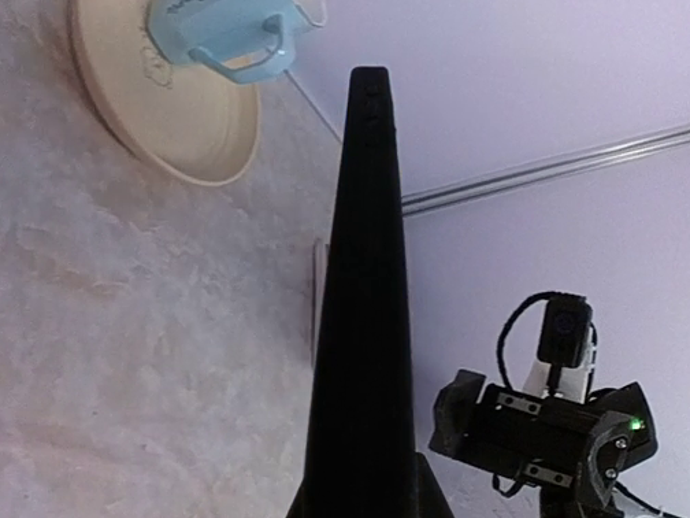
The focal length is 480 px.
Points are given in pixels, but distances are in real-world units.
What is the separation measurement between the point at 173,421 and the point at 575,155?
2.616ft

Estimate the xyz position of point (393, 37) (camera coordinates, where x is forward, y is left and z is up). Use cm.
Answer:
(53.7, -5.7, 26.4)

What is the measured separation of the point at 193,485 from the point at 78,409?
0.093m

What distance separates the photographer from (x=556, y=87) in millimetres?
632

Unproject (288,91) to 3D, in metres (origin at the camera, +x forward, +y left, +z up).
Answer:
(0.526, 0.066, 0.190)

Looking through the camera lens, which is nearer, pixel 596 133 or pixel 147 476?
pixel 147 476

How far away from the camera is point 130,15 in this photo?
0.277 m

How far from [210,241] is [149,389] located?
12.2 cm

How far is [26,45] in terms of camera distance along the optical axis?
200 millimetres

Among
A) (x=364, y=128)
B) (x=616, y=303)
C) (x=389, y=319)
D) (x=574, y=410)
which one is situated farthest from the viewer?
(x=616, y=303)

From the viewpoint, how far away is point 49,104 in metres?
0.215

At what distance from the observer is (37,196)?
20.2 cm

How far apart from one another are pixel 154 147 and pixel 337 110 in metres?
0.407

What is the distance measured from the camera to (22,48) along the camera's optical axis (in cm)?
19.8

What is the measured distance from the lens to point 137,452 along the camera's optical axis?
22.8 centimetres

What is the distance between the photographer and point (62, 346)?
7.94 inches

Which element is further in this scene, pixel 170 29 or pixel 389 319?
pixel 170 29

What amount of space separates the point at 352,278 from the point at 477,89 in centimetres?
63.7

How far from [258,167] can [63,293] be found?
24.7cm

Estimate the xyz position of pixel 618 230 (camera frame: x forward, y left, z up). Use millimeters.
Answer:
(752, -476, 45)

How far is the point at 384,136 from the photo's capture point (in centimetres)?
10.1

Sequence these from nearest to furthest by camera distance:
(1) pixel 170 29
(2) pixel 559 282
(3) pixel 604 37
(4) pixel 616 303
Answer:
(1) pixel 170 29 < (3) pixel 604 37 < (4) pixel 616 303 < (2) pixel 559 282
